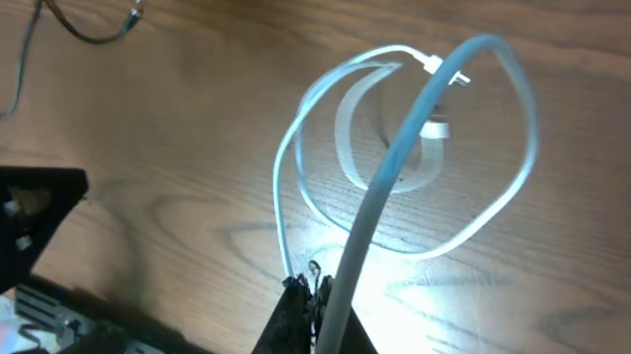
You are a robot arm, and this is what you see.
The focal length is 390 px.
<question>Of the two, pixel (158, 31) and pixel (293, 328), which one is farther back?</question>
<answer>Pixel (158, 31).</answer>
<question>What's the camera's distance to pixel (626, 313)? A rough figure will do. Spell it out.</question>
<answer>Thirty-two centimetres.</answer>
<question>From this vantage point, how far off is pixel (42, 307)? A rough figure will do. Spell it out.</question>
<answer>Fifty-six centimetres.</answer>
